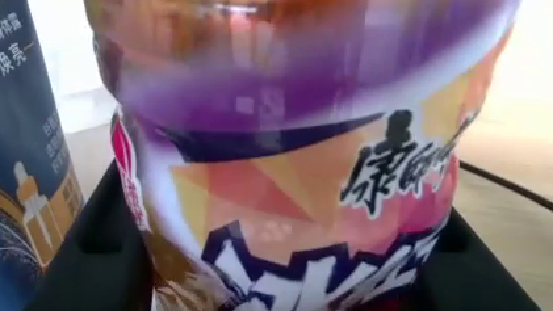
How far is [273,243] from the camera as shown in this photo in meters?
0.06

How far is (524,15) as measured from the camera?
38.0cm

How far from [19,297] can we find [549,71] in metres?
0.44

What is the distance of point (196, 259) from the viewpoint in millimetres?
67

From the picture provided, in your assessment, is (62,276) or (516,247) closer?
(62,276)

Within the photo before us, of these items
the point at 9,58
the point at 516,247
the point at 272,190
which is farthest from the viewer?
the point at 516,247

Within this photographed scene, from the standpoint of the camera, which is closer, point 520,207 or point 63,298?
point 63,298

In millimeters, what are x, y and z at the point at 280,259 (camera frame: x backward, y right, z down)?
(-64, 0, 15)

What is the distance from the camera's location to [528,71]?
406 millimetres

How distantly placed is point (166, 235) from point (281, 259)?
19 mm

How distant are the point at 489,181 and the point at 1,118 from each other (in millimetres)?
295

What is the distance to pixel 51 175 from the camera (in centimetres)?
13.6

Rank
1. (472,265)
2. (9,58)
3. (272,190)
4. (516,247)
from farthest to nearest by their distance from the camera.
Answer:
(516,247) > (9,58) > (472,265) > (272,190)

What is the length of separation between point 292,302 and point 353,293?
0.033 feet

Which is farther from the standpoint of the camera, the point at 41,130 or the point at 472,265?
the point at 41,130

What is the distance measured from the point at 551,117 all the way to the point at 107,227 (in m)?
0.41

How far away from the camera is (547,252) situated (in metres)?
0.26

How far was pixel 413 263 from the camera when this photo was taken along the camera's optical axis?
0.248ft

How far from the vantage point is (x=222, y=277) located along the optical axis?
67 mm

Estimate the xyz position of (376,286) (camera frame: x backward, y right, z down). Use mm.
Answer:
(-73, 16, 21)

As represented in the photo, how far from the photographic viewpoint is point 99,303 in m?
0.07

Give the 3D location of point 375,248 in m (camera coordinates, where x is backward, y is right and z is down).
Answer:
(-0.067, 0.014, 0.014)

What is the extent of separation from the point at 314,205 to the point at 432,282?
3.2 cm
